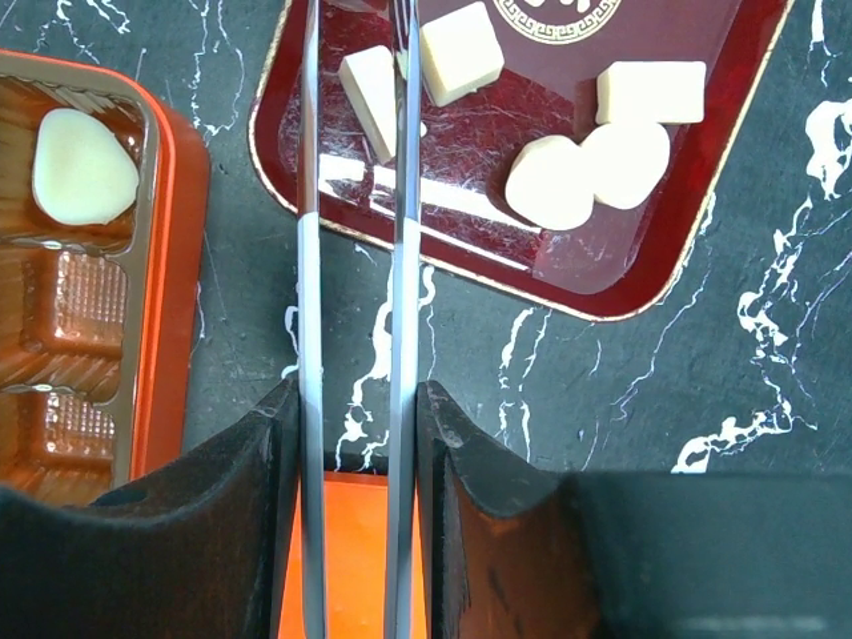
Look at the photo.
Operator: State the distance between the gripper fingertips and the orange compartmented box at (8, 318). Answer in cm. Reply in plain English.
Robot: The orange compartmented box at (8, 318) sits 11 centimeters from the gripper's fingertips.
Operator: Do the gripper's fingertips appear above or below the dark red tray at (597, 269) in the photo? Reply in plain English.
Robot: The gripper's fingertips appear below the dark red tray at (597, 269) in the photo.
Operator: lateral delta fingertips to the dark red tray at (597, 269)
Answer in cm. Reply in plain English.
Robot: Taken left-right from the claw, the dark red tray is located 9 centimeters right.
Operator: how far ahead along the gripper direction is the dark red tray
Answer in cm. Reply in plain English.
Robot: Along where the gripper points, the separation between its tips and the dark red tray is 8 centimeters.
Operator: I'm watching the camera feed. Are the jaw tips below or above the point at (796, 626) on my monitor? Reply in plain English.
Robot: In the picture, the jaw tips are above the point at (796, 626).
